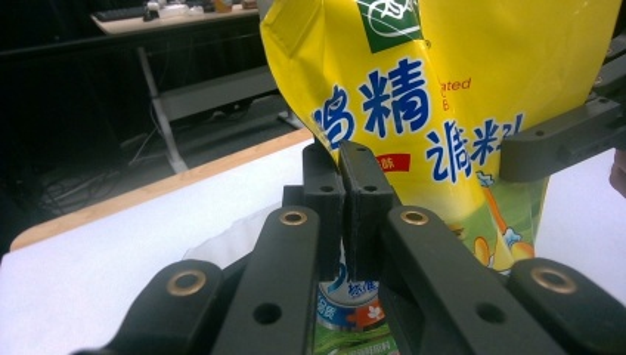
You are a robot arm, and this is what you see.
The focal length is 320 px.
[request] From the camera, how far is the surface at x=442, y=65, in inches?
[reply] It's about 4.2 in away.
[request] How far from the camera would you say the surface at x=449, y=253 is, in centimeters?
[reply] Its depth is about 6.1 cm.
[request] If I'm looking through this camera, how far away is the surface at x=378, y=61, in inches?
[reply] 3.8 in from the camera.
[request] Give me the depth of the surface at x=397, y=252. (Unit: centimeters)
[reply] Around 6.8 cm.
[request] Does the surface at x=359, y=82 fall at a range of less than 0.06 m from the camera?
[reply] No.
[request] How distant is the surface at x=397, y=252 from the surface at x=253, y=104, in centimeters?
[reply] Looks like 243.4 cm.
